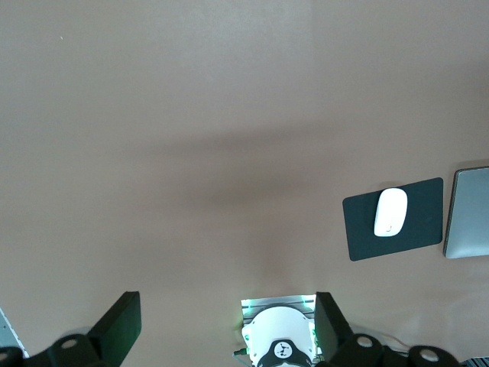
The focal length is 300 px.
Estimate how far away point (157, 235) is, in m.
0.63
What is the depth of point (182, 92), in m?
0.52
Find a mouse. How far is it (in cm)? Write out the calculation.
Position in the image: (393, 200)
Opposite edges: (377, 210), (405, 215)
Apparent span = √((405 − 377)² + (215 − 210)²) = 28 px
Physical span ≈ 5.9 cm
Distance from the camera = focal length × physical span ÷ apparent span = 300 × 5.9 ÷ 28 = 63.2 cm
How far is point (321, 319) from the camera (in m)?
0.14
